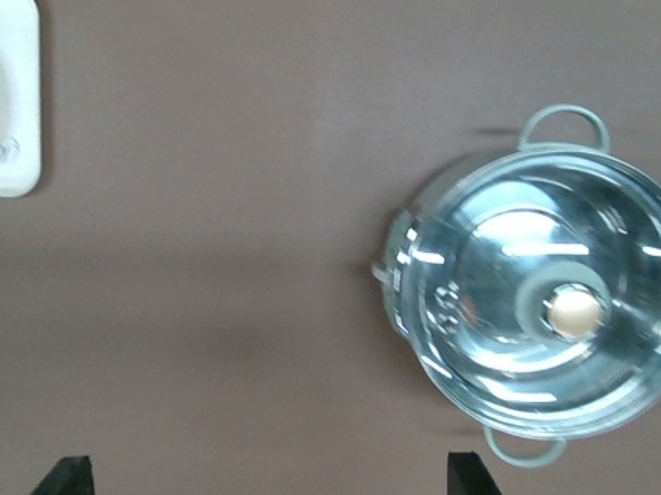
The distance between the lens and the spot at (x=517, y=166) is 19 in.
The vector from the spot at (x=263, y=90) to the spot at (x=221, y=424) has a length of 14 in.
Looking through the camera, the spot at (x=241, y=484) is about 26 in away.
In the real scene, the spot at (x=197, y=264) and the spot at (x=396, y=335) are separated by 9 in, point to point.
